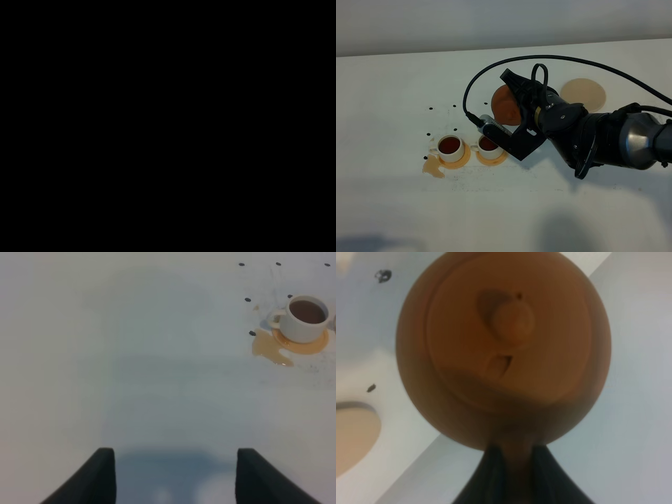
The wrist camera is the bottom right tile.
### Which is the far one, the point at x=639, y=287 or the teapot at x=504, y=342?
point at x=639, y=287

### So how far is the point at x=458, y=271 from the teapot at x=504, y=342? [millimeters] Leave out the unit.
35

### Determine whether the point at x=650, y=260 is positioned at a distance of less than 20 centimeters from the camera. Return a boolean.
False

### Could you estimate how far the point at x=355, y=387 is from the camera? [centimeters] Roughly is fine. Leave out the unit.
27

